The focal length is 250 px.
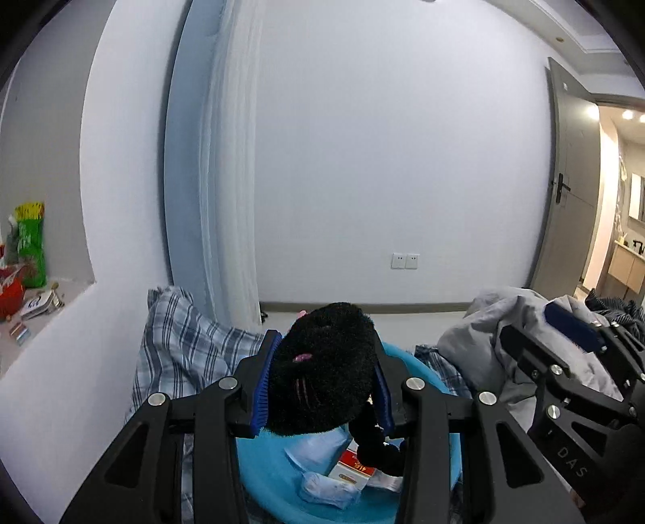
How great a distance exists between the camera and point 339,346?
94mm

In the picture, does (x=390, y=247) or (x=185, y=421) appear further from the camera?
(x=390, y=247)

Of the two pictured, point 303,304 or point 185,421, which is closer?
point 185,421

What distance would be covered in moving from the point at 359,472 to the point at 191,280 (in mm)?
793

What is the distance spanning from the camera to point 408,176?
1212mm

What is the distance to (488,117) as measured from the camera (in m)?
1.042

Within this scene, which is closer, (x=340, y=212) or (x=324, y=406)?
(x=324, y=406)

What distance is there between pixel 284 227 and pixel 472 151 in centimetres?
120.6

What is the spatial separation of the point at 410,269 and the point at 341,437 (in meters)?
1.303

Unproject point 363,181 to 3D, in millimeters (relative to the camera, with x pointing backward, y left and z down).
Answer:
(-1216, -230, -459)

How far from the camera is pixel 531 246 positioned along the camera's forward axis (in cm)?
148.6

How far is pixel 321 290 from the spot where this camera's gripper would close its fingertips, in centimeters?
135.0

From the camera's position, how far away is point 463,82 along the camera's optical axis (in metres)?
0.947

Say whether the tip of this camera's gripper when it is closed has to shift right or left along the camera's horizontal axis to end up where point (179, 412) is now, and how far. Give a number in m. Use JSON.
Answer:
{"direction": "left", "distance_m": 0.046}

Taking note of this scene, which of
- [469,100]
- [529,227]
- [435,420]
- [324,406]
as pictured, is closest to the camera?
[435,420]

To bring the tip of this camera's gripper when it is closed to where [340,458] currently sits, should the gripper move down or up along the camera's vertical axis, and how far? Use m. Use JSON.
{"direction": "down", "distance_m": 0.236}

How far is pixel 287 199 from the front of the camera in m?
1.228

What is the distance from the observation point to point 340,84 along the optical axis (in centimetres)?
97.2

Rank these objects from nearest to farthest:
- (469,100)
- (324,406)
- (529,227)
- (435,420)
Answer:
1. (435,420)
2. (324,406)
3. (469,100)
4. (529,227)

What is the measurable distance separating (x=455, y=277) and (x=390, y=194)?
77.7cm

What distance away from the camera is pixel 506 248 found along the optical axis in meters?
1.465

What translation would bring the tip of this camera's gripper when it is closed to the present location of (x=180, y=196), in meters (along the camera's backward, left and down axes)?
(-0.552, 0.444, -0.271)

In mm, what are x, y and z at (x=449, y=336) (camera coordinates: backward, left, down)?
(-446, -266, 136)

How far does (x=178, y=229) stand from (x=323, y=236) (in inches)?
30.87

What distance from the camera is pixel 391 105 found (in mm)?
1034

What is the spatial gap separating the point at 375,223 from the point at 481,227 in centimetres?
76.9

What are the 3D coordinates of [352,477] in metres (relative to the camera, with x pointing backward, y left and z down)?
(-0.252, -0.046, 0.287)
